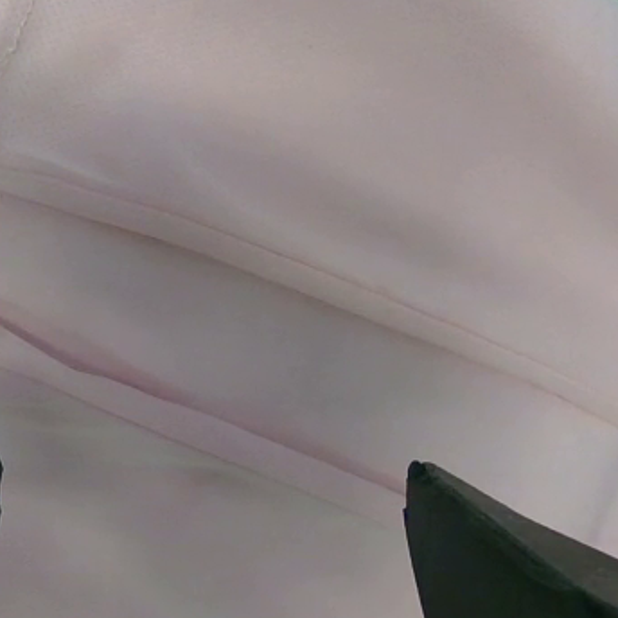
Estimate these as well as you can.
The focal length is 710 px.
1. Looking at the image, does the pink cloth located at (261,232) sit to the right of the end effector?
yes
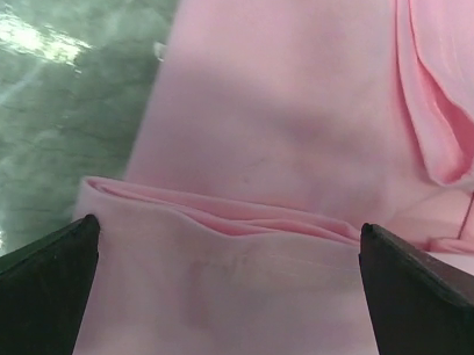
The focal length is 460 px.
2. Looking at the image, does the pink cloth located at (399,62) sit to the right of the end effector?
yes
